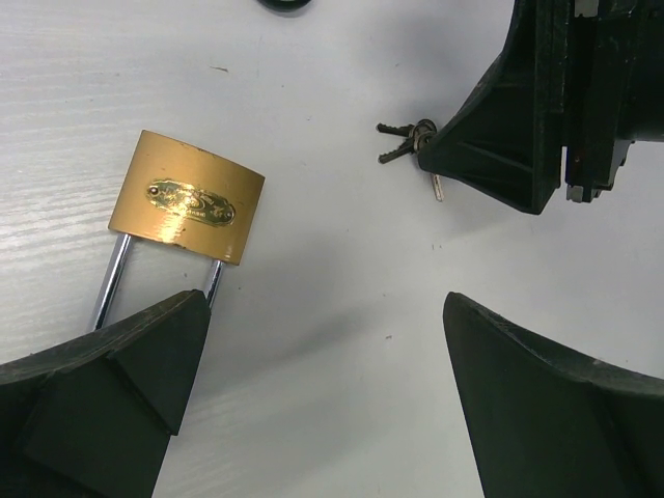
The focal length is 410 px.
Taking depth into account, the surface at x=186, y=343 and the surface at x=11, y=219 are 9.6cm apart.
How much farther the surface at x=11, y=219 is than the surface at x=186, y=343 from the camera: 2.9cm.
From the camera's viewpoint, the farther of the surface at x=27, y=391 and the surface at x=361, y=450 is the surface at x=361, y=450.
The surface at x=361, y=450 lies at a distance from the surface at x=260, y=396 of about 6.9cm.
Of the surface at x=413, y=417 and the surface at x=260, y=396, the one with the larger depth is the surface at x=413, y=417.
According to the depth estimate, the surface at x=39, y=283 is 16.3cm from the camera.
